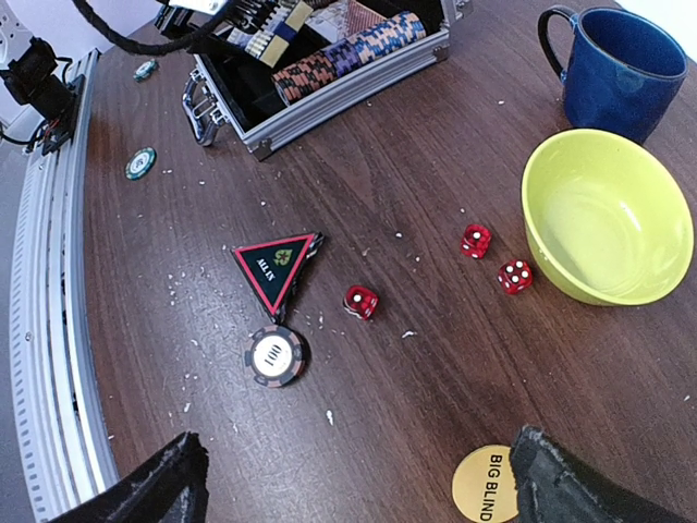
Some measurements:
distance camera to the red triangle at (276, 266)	243 millimeters
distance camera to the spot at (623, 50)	209 millimeters
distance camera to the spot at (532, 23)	314 millimeters
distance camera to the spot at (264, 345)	226 millimeters
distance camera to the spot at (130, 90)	417 millimeters
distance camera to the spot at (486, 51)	304 millimeters
